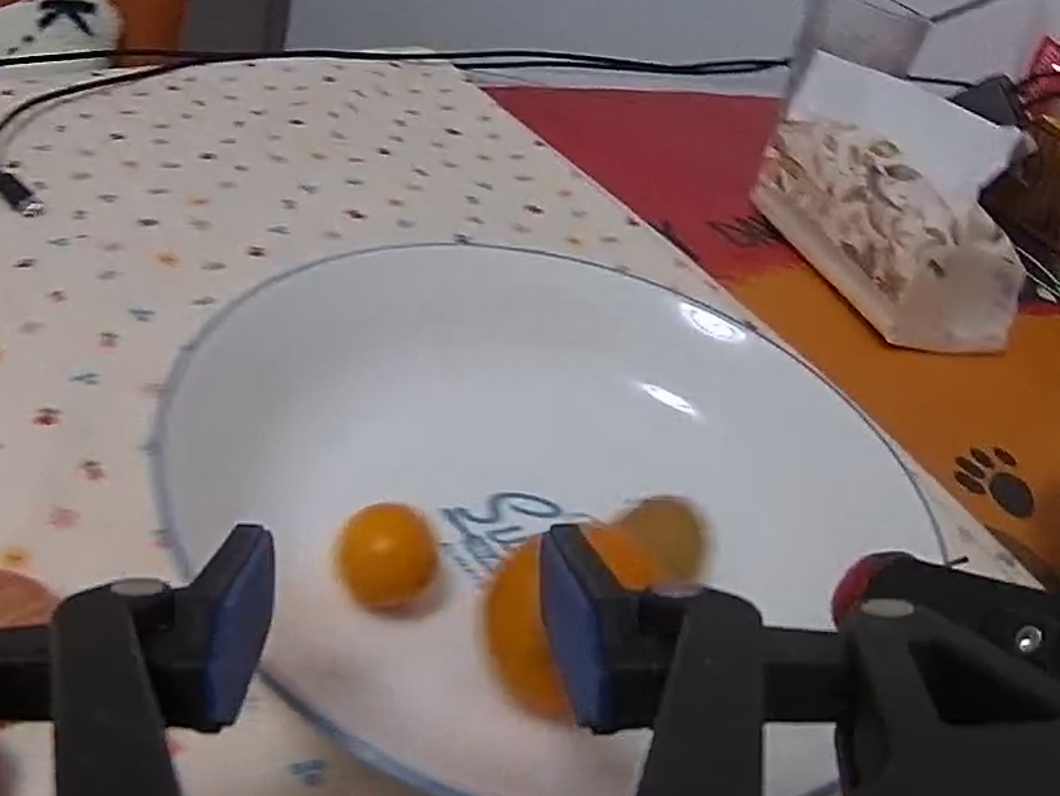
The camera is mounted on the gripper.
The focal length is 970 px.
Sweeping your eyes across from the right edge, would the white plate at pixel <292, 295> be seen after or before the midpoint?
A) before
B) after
B) after
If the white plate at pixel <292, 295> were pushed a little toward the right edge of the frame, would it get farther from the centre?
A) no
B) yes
A) no
